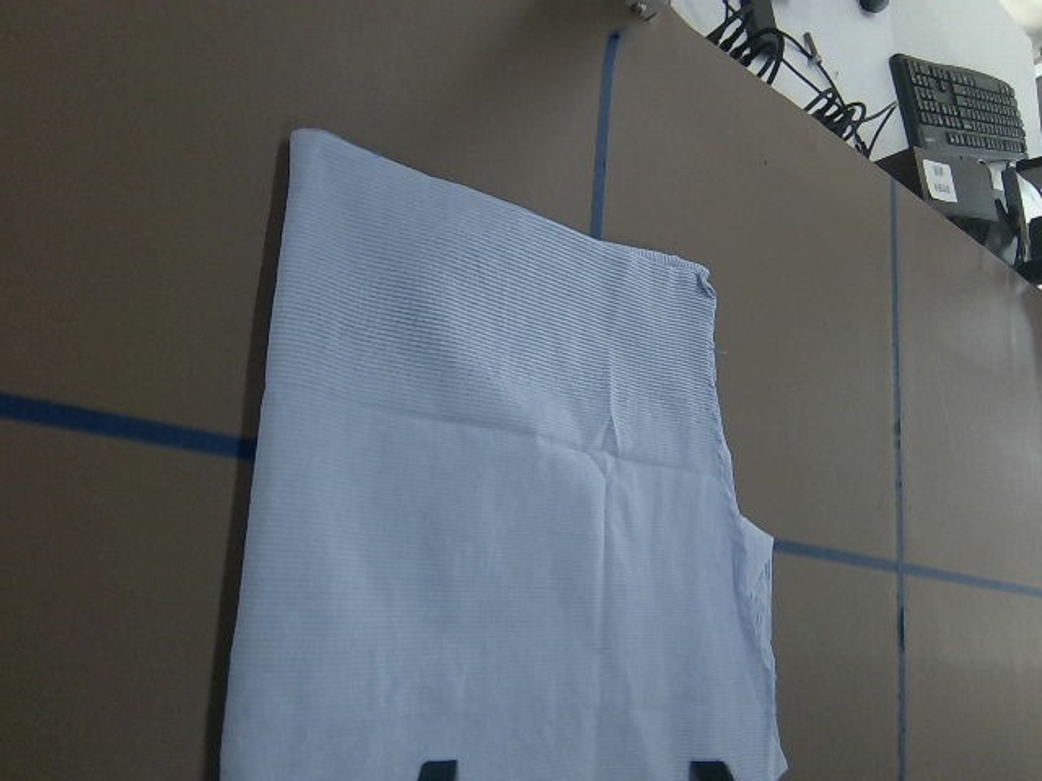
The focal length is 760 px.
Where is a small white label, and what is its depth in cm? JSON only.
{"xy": [938, 174], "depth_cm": 95.2}
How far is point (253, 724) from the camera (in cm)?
31.5
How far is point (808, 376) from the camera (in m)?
0.636
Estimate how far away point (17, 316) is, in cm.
29.5
